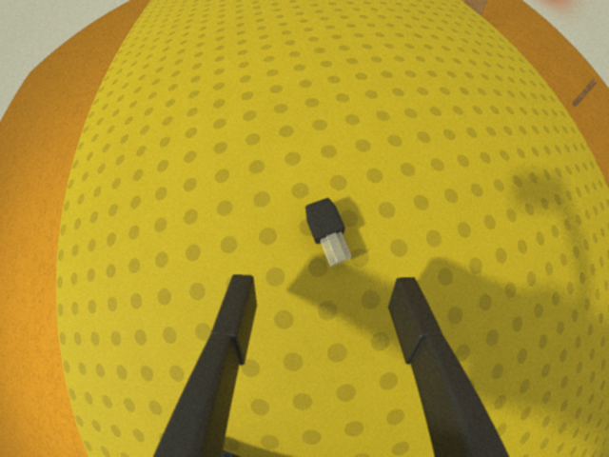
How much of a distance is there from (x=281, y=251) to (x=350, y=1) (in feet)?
1.116

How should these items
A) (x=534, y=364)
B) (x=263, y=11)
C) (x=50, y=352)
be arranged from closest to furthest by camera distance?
(x=534, y=364) → (x=263, y=11) → (x=50, y=352)

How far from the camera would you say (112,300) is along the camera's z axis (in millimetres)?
140

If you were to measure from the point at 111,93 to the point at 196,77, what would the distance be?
12.7 cm

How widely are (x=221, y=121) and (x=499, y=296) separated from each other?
0.766ft

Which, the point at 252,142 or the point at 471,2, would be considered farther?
the point at 471,2

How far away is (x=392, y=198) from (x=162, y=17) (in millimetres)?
460

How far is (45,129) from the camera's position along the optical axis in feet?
4.061

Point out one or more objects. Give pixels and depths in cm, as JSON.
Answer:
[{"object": "plug", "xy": [327, 229], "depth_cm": 13.3}]

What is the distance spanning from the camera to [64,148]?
3.639 ft

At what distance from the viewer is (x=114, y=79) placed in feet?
0.735

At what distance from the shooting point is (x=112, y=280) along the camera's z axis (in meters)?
0.144

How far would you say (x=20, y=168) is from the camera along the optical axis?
114.4 cm

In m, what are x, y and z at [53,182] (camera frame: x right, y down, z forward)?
(-1.559, -0.287, 1.026)

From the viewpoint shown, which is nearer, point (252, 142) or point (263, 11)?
point (252, 142)

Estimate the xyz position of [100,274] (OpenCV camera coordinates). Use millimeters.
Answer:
(-152, 34, 146)

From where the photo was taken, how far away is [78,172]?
0.587 feet

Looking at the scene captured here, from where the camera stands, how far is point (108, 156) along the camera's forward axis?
180 millimetres
